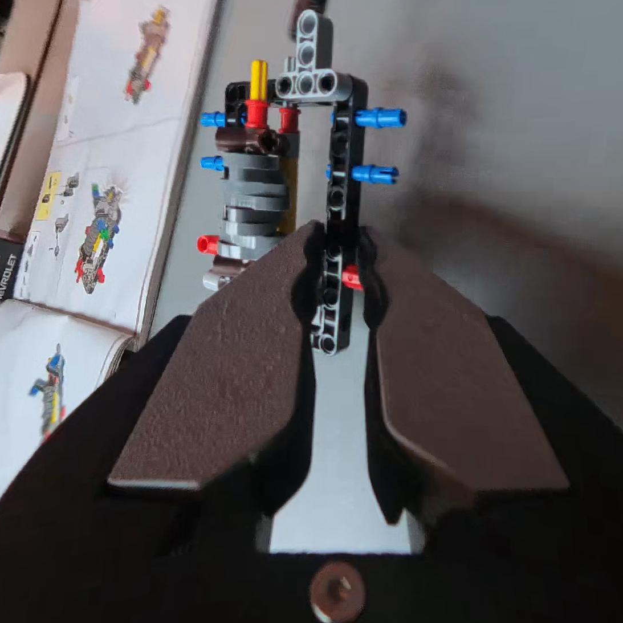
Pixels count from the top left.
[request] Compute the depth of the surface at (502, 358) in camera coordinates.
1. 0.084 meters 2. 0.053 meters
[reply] 1
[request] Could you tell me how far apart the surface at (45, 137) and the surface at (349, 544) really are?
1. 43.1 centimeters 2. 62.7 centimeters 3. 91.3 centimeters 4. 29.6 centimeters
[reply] 1
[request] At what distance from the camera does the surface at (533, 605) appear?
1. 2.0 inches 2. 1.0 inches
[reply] 1
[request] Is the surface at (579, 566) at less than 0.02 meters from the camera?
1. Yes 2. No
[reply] 2
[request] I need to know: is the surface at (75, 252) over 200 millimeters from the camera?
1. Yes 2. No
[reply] 1
